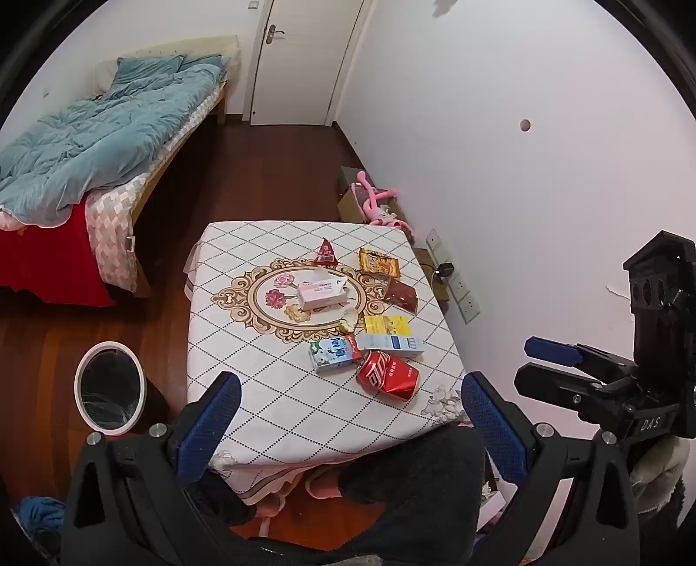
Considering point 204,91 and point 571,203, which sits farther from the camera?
point 204,91

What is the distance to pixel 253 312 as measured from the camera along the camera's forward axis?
506 millimetres

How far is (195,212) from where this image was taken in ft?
3.97

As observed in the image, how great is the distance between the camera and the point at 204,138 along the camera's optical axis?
1.73 m

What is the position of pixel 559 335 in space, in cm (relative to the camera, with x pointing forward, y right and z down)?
(59.3, 60.7, 11.6)

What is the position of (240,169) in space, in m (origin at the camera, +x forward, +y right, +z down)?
(1.547, -0.737, -0.843)

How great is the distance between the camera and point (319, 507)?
0.63 meters

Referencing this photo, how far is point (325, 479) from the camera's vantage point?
0.62 metres

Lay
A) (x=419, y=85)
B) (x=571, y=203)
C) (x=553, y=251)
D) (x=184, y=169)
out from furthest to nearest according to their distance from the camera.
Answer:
(x=184, y=169)
(x=419, y=85)
(x=553, y=251)
(x=571, y=203)

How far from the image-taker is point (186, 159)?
1.49 m

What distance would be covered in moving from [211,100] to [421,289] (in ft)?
5.80

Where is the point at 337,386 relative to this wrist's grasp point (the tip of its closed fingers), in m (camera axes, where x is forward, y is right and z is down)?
(0.334, -0.022, 0.132)

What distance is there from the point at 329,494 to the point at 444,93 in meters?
1.60

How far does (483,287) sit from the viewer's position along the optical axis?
0.88 metres

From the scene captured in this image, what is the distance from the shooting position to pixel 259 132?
1.98m

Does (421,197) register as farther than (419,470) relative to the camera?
Yes

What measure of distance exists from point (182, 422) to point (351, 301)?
1.708ft

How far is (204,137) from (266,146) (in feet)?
1.95

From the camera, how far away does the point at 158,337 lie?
2.630ft

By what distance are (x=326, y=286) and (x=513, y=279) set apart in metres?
0.62

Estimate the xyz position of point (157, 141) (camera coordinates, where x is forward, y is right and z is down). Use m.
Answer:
(0.637, -0.673, -0.535)

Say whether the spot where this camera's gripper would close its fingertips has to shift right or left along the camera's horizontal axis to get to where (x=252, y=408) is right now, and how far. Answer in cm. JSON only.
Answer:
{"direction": "left", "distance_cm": 16.3}

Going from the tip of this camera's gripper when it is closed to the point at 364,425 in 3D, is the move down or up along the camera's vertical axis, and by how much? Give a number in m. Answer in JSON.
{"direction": "down", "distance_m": 0.195}

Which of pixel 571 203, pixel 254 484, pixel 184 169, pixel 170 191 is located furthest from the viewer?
pixel 184 169

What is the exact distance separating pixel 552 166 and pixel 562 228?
0.631 feet

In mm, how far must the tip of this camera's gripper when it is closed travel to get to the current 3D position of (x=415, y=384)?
350
